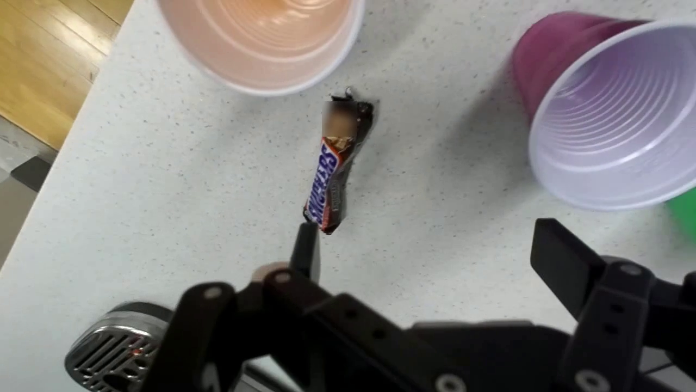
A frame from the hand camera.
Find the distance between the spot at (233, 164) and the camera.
It's 14.0 in away.
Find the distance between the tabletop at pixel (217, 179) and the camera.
It's 14.5 in away.
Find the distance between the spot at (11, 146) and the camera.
It's 57.8 in away.
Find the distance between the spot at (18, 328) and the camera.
It's 21.6 in away.
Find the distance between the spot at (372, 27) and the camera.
It's 10.9 in away.
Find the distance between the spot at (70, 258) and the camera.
It's 17.8 in away.
